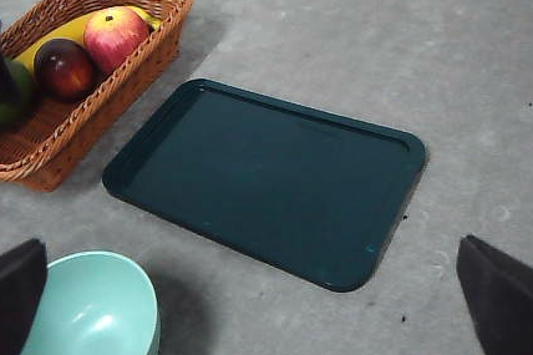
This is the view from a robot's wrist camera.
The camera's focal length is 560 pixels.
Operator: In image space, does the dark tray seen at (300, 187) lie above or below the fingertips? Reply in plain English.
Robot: In the photo, the dark tray seen at (300, 187) is above the fingertips.
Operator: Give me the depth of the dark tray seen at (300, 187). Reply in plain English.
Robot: Close to 18.9in.
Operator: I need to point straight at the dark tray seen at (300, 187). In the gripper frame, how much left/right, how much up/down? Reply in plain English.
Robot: Go 1.6in to the right and 6.1in down.
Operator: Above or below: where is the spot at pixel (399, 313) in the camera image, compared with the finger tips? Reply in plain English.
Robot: The spot at pixel (399, 313) appears below the finger tips in the camera image.
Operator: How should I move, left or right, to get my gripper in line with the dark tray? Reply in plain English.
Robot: Right, as far as I can tell.
